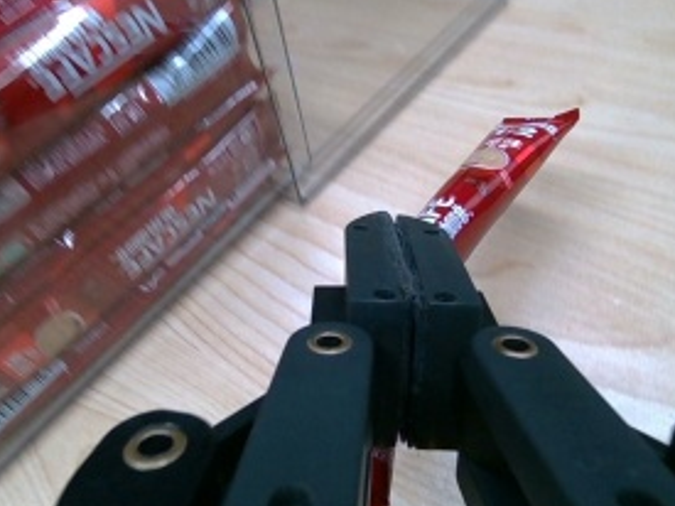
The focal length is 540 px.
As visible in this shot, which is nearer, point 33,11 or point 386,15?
point 33,11

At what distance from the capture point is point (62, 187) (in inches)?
5.39

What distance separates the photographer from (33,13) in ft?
0.45

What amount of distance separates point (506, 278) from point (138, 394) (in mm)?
123

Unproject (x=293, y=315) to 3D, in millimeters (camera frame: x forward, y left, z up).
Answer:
(178, 14, -21)

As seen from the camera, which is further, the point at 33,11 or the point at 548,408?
the point at 33,11

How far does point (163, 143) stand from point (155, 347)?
68mm

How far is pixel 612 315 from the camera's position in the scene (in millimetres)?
161

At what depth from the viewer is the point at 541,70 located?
0.25 meters

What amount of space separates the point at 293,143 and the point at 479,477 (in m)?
0.14

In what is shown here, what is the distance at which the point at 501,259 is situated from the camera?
181 mm

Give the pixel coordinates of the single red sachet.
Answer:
[497,170]

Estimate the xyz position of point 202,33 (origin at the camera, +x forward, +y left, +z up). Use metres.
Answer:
(0.154, 0.039, 0.064)

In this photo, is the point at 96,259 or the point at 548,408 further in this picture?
the point at 96,259

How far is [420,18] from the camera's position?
291 mm

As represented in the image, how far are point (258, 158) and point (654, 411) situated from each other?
0.15 m

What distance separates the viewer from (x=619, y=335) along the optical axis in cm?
15.7

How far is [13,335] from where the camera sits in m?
0.14
